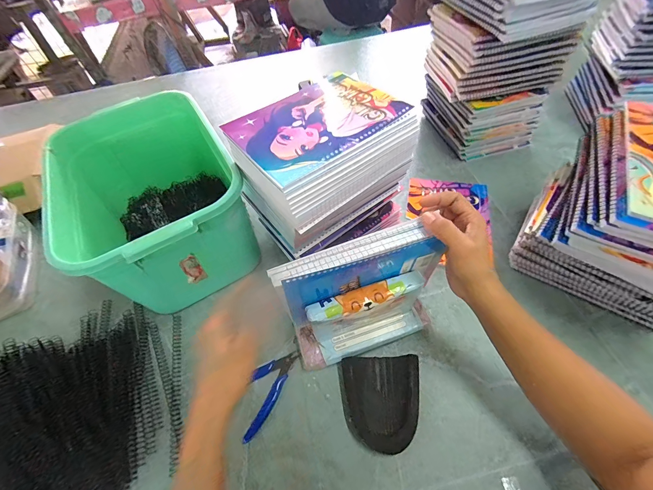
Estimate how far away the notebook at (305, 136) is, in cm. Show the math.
Endpoints: (220, 128), (412, 106)
Actual span ≈ 24.0 cm
Apparent span = √((412 − 220)² + (128 − 106)²) = 193 px
Focal length ≈ 300 px
Distance from the camera = focal length × actual span / apparent span = 300 × 24.0 / 193 = 37.3 cm
